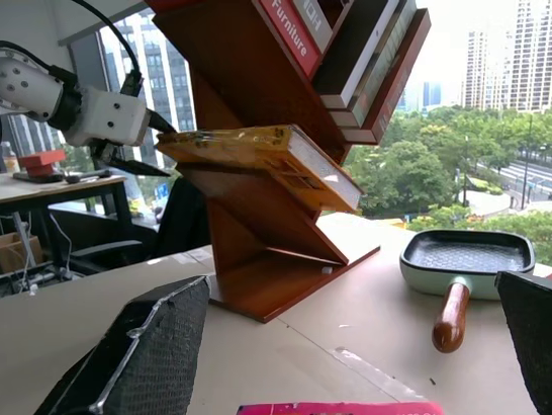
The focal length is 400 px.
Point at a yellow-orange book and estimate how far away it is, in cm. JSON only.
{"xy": [260, 155], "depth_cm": 39.2}
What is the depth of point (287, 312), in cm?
47.6
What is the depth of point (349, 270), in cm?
57.5
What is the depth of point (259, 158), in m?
0.402
